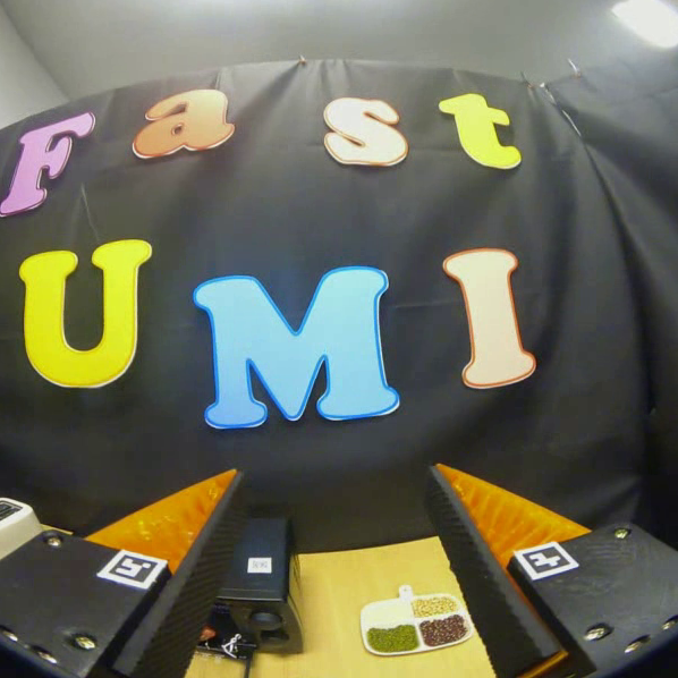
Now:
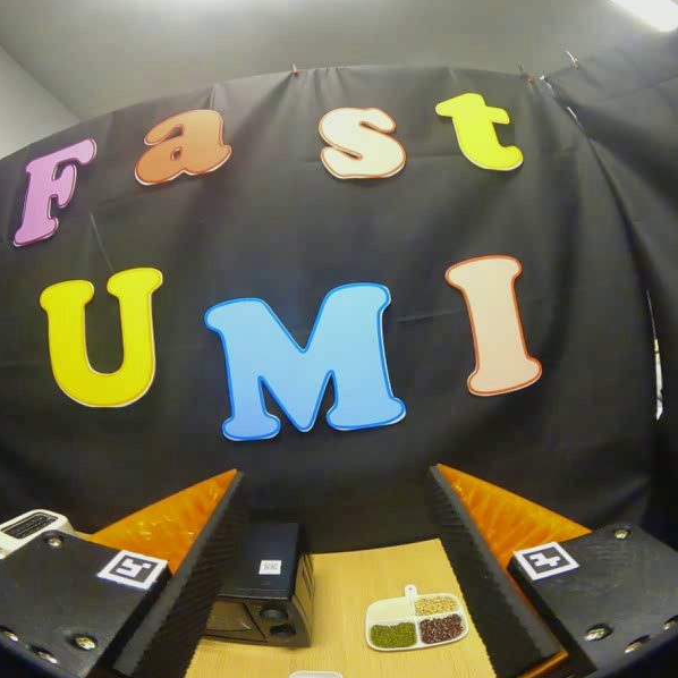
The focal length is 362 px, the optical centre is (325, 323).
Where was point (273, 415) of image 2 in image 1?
[261, 402]
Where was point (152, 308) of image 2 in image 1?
[138, 283]
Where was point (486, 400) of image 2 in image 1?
[480, 393]
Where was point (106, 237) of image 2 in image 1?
[95, 208]
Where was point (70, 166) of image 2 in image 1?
[66, 138]
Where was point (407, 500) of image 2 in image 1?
[400, 496]
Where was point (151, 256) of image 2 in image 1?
[142, 229]
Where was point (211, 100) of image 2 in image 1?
[217, 82]
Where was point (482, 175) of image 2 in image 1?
[481, 171]
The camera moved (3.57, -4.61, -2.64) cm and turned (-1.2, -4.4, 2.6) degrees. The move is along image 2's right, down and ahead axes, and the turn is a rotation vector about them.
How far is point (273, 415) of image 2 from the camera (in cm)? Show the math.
In image 1: (261, 402)
Lens distortion: too large to triangulate
Estimated depth ≈ 61.8 cm
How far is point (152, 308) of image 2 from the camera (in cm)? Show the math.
In image 1: (138, 283)
Lens distortion: too large to triangulate
Estimated depth ≈ 62.0 cm
